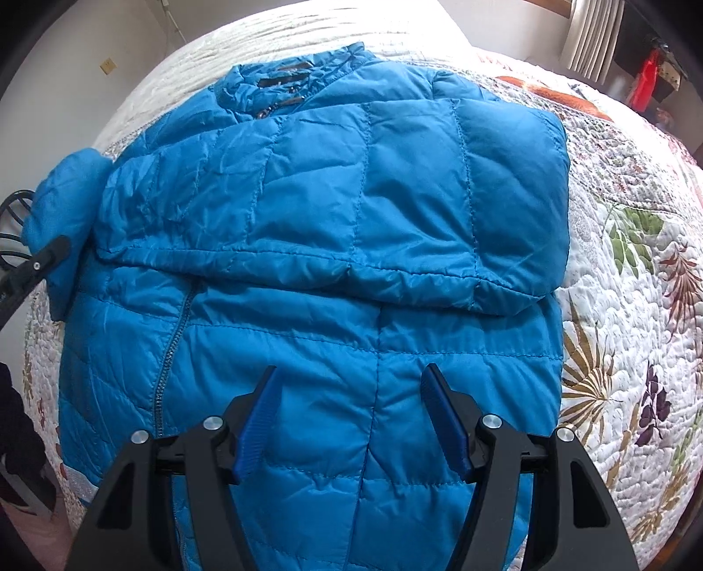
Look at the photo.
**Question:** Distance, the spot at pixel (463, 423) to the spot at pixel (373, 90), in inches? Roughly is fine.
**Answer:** 9

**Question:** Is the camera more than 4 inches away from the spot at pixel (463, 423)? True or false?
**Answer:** false

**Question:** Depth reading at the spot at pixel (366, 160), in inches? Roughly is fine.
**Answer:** 6

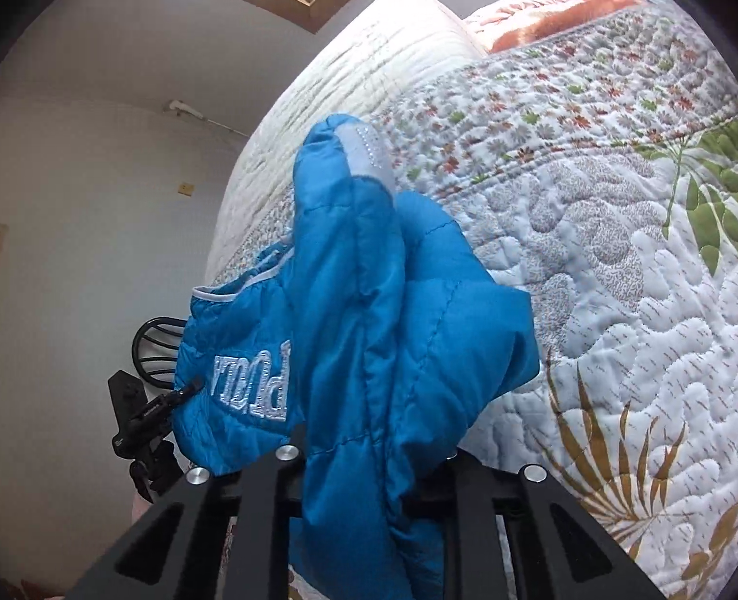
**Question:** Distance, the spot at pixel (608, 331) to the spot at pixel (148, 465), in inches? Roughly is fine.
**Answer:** 19

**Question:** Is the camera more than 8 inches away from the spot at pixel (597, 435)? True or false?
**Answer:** false

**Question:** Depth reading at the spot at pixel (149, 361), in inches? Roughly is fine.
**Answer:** 42

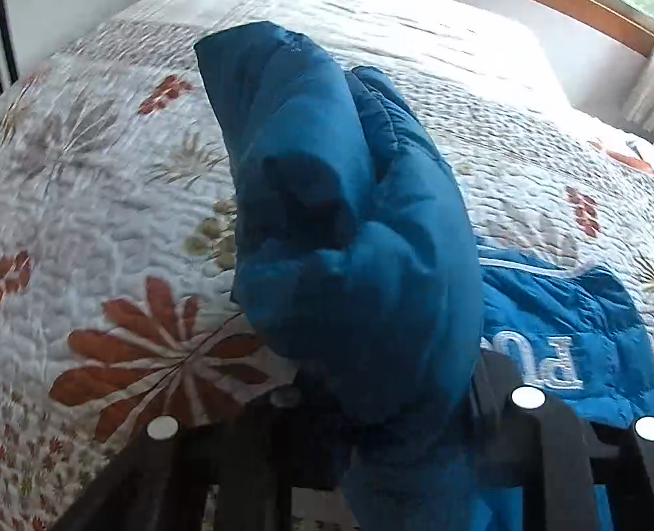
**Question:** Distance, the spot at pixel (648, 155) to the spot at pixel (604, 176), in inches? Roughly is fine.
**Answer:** 44

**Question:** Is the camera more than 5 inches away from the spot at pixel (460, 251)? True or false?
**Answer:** false

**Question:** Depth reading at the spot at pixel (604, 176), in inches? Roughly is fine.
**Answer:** 21

